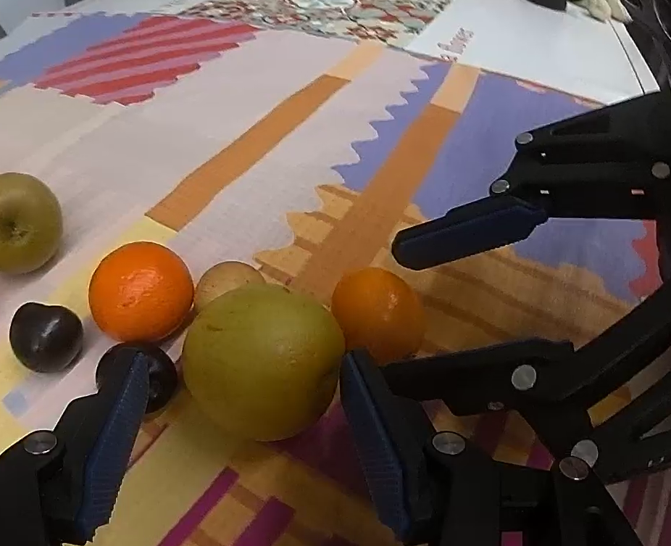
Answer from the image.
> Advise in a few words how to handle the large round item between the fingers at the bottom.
Grip gently to avoid bruising it.
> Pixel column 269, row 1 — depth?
0.481 meters
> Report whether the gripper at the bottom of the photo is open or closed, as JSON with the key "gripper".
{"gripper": "open"}
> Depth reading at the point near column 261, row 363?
0.114 meters
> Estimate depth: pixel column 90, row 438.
0.073 meters
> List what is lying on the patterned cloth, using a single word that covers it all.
Fruit
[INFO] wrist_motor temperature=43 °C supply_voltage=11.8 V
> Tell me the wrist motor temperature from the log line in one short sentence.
The wrist motor temperature is 43 °C.
